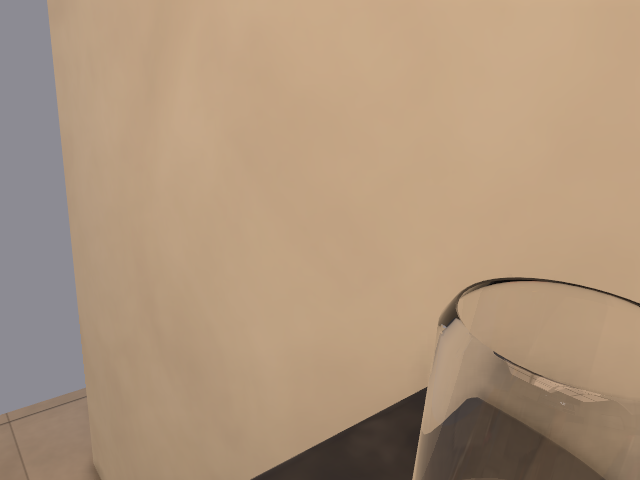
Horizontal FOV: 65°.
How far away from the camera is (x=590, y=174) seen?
9.91 inches

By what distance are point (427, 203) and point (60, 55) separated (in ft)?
3.06

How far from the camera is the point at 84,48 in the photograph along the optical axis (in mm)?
857

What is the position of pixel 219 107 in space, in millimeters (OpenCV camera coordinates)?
(-106, -140, 530)

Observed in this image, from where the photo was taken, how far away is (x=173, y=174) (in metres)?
0.65

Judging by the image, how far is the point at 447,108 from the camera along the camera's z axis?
311 millimetres

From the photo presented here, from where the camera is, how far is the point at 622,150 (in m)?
0.24

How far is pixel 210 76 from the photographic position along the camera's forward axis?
535mm

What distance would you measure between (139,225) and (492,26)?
2.088 feet

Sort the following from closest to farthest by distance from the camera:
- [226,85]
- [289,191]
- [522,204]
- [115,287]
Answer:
[522,204] < [289,191] < [226,85] < [115,287]

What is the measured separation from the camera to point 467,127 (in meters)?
0.30

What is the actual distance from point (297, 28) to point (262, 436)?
43.3 cm

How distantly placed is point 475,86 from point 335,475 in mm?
225

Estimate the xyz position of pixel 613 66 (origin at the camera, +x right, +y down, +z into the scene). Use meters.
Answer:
(0.138, -0.082, 0.236)

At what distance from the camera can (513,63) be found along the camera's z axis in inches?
10.77

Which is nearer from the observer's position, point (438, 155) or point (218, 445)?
point (438, 155)

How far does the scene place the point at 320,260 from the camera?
0.44 m

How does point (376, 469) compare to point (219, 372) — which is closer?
point (376, 469)

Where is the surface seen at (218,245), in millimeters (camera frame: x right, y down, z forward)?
(-118, 6, 583)

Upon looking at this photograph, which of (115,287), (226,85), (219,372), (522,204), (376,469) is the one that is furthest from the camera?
(115,287)

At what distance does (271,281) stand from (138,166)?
0.36m

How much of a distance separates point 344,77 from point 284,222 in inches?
5.91

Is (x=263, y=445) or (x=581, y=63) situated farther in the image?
(x=263, y=445)
